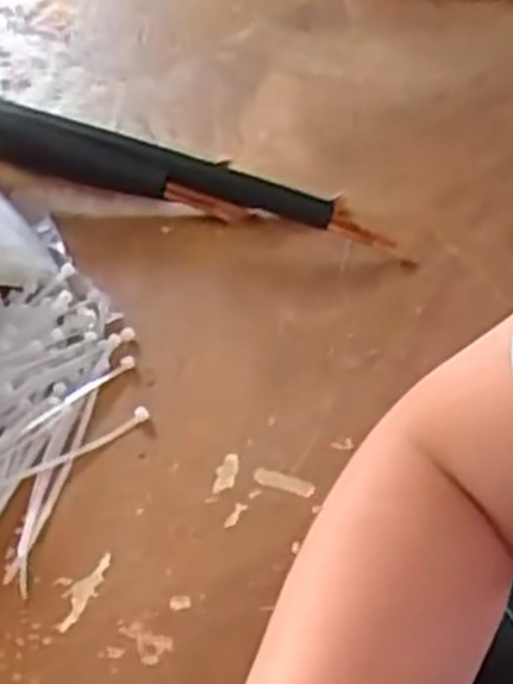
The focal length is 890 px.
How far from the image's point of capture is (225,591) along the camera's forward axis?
412 millimetres

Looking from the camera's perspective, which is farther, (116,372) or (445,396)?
(116,372)

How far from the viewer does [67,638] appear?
0.404 m

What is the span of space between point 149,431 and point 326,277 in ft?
0.496

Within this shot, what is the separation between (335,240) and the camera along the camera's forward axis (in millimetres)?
565

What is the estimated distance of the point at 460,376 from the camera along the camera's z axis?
370 mm

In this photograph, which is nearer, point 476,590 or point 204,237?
point 476,590

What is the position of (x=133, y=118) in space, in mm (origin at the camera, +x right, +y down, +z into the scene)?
(-89, -161, 690)

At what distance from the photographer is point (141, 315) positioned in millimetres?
539

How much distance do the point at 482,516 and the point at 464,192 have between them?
29.0 cm

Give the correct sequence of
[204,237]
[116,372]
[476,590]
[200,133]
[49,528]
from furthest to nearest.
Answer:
[200,133], [204,237], [116,372], [49,528], [476,590]

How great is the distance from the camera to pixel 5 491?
0.454 metres

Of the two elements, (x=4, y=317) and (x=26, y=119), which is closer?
(x=4, y=317)

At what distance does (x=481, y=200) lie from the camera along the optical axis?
1.901 ft

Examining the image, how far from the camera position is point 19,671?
394 millimetres

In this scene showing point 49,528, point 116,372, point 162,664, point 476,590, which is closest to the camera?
point 476,590

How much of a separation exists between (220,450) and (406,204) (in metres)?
0.219

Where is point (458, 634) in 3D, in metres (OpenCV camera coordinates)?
(0.079, 0.114, 0.333)

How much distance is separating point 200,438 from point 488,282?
7.92 inches

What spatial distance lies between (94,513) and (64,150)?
271mm

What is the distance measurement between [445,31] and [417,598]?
21.19 inches

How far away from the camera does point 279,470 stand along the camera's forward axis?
1.506 feet

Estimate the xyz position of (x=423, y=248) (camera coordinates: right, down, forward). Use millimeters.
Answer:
(103, -57, 559)
